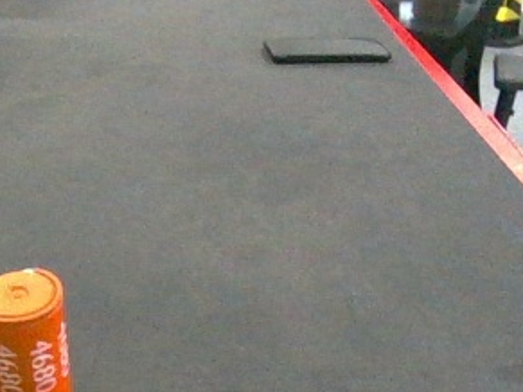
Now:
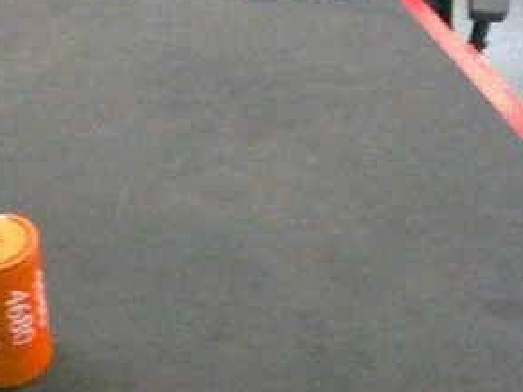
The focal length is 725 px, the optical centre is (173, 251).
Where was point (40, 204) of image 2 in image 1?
[67, 259]
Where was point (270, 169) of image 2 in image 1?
[291, 231]
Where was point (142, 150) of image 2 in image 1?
[168, 210]
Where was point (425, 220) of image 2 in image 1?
[441, 284]
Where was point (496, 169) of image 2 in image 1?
[514, 236]
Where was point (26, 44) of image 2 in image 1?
[60, 106]
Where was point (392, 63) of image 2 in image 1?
[414, 131]
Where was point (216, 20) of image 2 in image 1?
[244, 87]
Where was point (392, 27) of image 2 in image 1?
[415, 96]
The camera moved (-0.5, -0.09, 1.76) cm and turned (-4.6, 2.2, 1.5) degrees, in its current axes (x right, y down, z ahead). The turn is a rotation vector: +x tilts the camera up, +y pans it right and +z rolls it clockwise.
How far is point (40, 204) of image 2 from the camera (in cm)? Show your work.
Match in image 1: (67, 259)
Lens distortion: small
With the camera's turn undone = (67, 259) rotated by (4.6, -2.2, -1.5) degrees = (38, 204)
Parallax in x = 38 − 40 = -2 px, too small to triangulate
Depth by eye ≈ 51.8 cm
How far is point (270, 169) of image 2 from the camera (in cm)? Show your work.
Match in image 1: (291, 231)
Lens distortion: small
With the camera's turn undone = (291, 231) rotated by (4.6, -2.2, -1.5) degrees = (262, 170)
Parallax in x = 262 − 270 = -8 px, too small to triangulate
Depth by eye ≈ 56.7 cm
